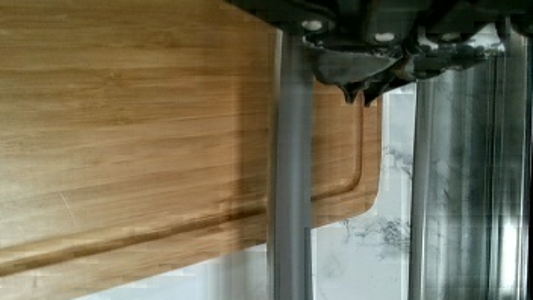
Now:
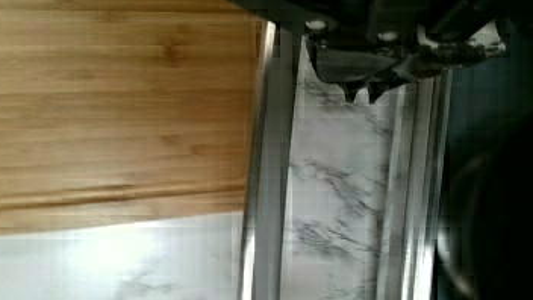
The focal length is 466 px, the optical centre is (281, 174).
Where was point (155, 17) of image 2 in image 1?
out of view
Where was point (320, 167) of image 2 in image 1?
[397, 155]
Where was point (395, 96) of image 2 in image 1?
[460, 73]
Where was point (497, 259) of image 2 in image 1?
out of view
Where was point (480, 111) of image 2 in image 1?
out of view
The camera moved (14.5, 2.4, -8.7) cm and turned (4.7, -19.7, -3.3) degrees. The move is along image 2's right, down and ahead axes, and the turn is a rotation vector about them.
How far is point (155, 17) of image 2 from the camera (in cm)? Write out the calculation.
Match in image 1: out of view, so can't triangulate
Depth ~ 30.1 cm
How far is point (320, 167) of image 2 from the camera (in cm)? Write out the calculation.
Match in image 1: (397, 155)
Lens distortion: small
With the camera's turn undone = (397, 155) rotated by (-4.7, 19.7, 3.3) degrees = (592, 207)
Shift in x = 592 - 320 = 272 px
Pixels from centre = 592 - 281 = 311 px
Depth = (focal length * move right - pixels from centre * move ahead) / shift = (466 * 14.5 - 311 * (-8.7)) / 272 = (6757 - (-2705.7)) / 272 = 9462.7 / 272 = 34.8 cm
